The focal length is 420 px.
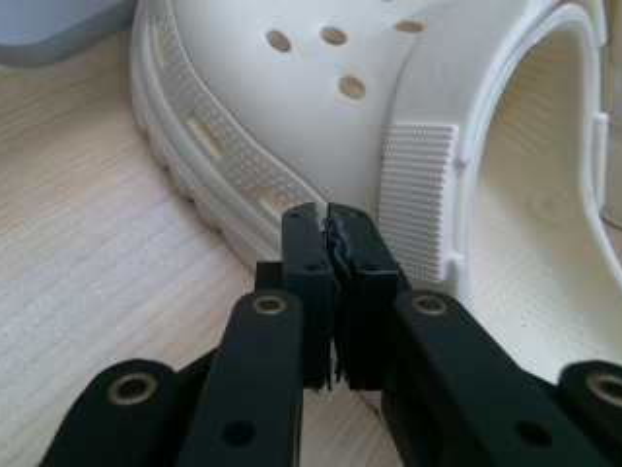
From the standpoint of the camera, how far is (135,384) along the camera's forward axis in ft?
0.194

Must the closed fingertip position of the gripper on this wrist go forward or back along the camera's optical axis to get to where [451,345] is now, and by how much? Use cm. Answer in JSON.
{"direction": "back", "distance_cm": 4.7}

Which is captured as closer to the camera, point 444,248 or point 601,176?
point 444,248

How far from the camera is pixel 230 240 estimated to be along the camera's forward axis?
0.516 feet

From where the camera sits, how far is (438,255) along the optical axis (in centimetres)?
10.2

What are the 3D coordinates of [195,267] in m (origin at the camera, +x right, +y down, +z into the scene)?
(-0.044, 0.013, 0.156)

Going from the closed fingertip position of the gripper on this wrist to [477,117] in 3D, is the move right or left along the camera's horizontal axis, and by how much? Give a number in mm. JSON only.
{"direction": "right", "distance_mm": 35}

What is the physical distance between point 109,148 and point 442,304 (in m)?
0.138

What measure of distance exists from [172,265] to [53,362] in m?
0.049

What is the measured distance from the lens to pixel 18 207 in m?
0.141

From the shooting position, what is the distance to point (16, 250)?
0.136m

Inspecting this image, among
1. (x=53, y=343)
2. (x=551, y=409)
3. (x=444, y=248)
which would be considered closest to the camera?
(x=551, y=409)

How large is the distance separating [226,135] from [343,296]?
7.1 cm

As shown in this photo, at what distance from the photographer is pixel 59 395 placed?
0.128 m

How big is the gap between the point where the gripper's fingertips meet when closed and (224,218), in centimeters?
4.9

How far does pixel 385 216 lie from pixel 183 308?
0.088 metres

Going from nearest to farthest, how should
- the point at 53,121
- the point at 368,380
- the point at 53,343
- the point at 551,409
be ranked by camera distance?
the point at 551,409 < the point at 368,380 < the point at 53,343 < the point at 53,121

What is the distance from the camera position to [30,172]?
14.6 centimetres

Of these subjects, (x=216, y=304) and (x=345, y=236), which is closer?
(x=345, y=236)

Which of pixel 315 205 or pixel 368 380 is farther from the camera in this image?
pixel 315 205

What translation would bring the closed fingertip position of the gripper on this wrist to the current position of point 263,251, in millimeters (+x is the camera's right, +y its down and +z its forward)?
(-18, 4, 30)

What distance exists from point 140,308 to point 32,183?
2.37 inches

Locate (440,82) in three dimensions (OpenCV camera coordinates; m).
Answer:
(0.031, -0.036, 0.104)

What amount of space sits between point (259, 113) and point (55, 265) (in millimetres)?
88

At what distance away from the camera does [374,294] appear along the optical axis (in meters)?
0.080

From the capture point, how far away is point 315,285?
0.259ft

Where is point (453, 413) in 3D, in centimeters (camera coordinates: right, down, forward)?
(1.8, 2.3, 5.5)
